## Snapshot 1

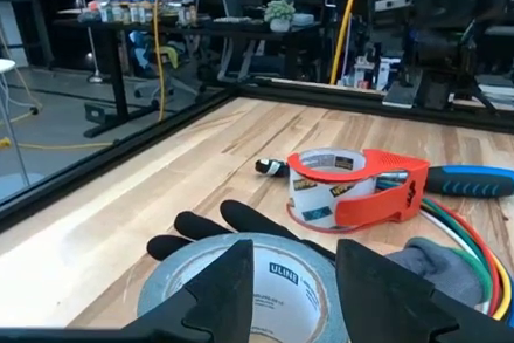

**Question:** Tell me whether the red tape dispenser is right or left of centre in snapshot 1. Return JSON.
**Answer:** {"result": "right"}

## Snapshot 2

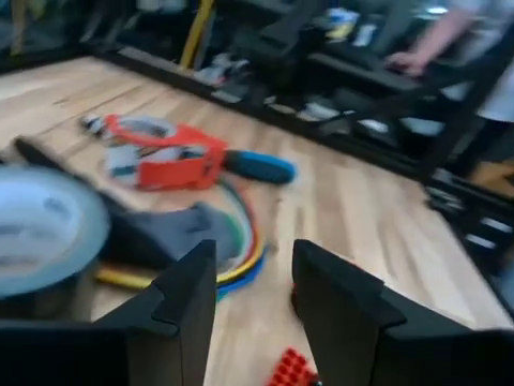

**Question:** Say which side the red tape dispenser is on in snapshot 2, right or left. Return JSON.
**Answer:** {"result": "left"}

